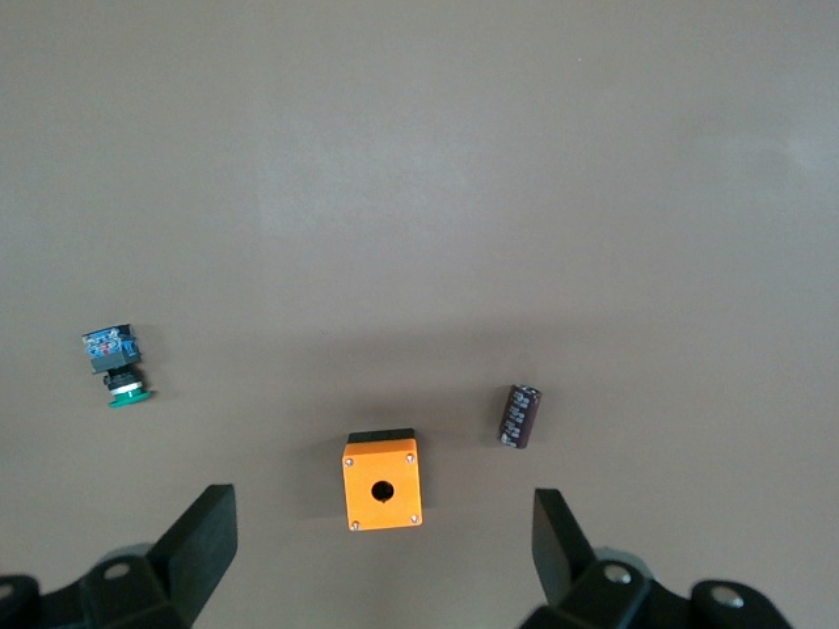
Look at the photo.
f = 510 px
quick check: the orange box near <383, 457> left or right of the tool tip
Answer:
left
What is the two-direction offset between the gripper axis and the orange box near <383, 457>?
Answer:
2.4 cm left, 11.2 cm down
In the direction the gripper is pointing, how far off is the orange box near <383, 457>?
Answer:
31.1 cm
